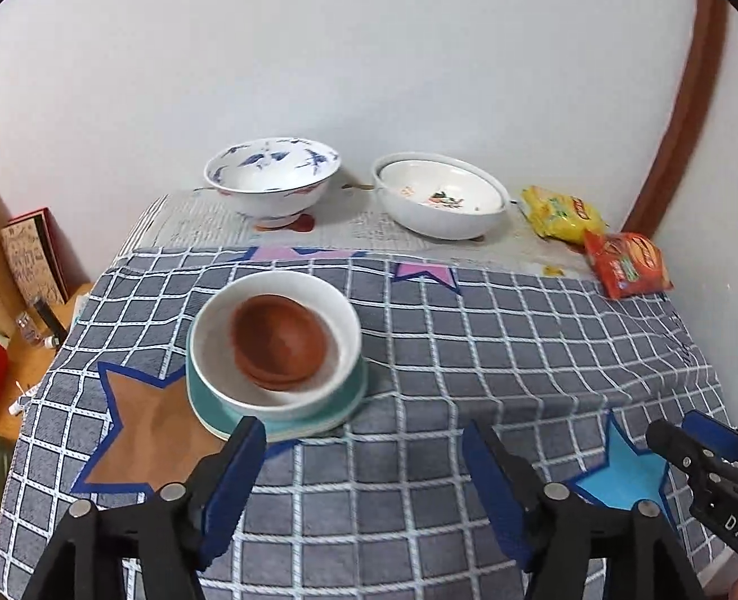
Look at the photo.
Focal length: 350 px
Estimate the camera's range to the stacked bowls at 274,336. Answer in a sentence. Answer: From the lens, the stacked bowls at 274,336 is about 26.5 centimetres away.
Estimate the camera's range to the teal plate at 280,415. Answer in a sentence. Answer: From the lens, the teal plate at 280,415 is about 20.4 centimetres away.
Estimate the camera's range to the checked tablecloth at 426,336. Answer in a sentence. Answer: From the lens, the checked tablecloth at 426,336 is about 34.2 centimetres away.
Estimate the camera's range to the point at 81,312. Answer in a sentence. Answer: From the lens, the point at 81,312 is about 30.2 centimetres away.
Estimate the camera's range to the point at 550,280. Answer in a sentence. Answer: From the lens, the point at 550,280 is about 42.7 centimetres away.
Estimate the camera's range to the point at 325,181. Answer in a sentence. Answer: From the lens, the point at 325,181 is about 40.7 centimetres away.
